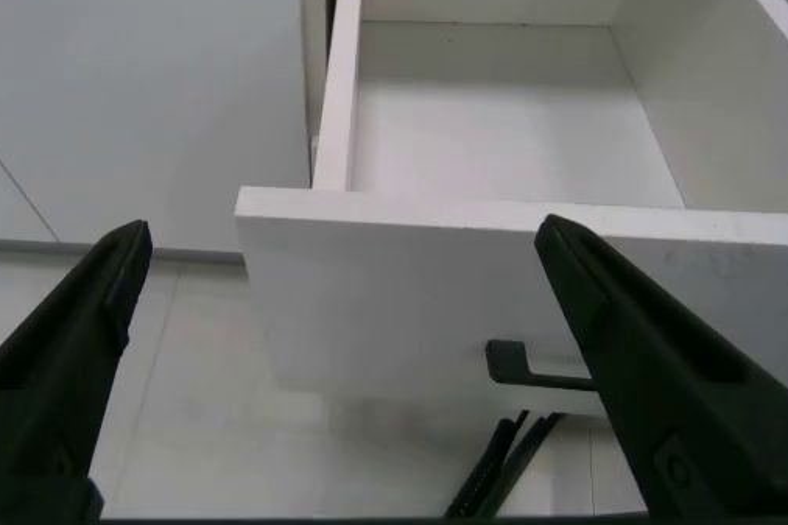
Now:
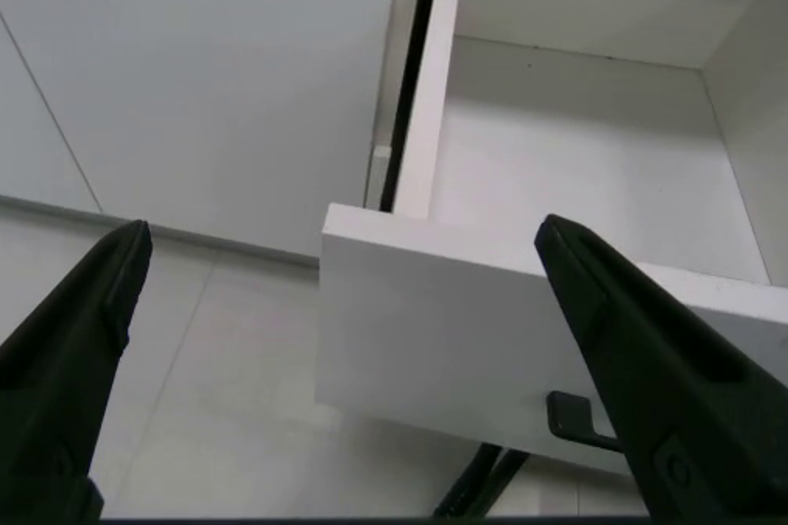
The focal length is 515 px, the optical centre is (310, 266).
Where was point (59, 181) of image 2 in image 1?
[10, 214]
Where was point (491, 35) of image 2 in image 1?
[409, 17]
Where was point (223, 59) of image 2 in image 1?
[150, 72]
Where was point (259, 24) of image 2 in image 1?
[178, 33]
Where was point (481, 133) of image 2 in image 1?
[409, 111]
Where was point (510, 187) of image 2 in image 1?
[440, 159]
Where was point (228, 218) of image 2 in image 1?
[182, 229]
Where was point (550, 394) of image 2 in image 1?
[488, 344]
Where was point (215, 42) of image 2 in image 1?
[139, 56]
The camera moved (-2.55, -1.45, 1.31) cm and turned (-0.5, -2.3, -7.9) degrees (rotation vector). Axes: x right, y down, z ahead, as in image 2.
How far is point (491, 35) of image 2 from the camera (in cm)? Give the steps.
Match in image 1: (409, 17)
Lens distortion: small
With the camera's turn undone = (409, 17) rotated by (0.5, 2.3, 7.9) degrees = (465, 27)
Parallax in x = 465 - 491 = -26 px
Pixels from centre = 465 - 310 = 155 px
Depth = (focal length · move right - pixels from centre · move ahead) / parallax = (515 · (-2.55) - 155 · 1.31) / (-26) = (-1313.25 - 203.05) / (-26) = -1516.3 / (-26) = 58.3 cm
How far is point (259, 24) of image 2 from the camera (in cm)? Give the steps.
Match in image 1: (178, 33)
Lens distortion: small
With the camera's turn undone = (178, 33) rotated by (0.5, 2.3, 7.9) degrees = (233, 15)
Parallax in x = 233 - 259 = -26 px
Pixels from centre = 233 - 310 = -77 px
Depth = (focal length · move right - pixels from centre · move ahead) / parallax = (515 · (-2.55) - (-77) · 1.31) / (-26) = (-1313.25 - (-100.87)) / (-26) = -1212.38 / (-26) = 46.6 cm
